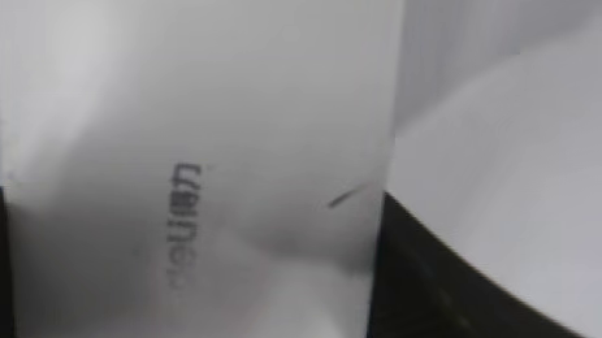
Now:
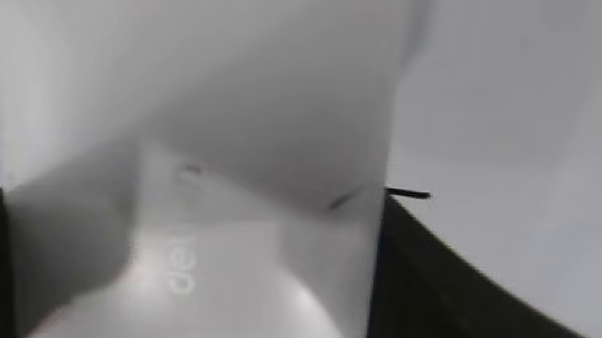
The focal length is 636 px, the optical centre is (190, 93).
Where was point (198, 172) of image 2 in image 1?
moved
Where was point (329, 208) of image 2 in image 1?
moved
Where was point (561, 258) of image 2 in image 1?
out of view
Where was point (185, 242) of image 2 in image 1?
moved
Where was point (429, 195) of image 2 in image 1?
out of view
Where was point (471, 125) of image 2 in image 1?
out of view
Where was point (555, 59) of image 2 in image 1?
out of view
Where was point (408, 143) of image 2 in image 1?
out of view
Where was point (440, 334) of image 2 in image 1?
on the gripper
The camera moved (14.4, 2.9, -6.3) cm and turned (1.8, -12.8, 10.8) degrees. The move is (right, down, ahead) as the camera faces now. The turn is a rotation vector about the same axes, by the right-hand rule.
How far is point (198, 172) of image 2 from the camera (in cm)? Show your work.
Same point in image 1: it moved, so can't triangulate
Estimated depth ≈ 9.6 cm
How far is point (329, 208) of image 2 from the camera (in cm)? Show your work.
Same point in image 1: it moved, so can't triangulate
Estimated depth ≈ 9.8 cm
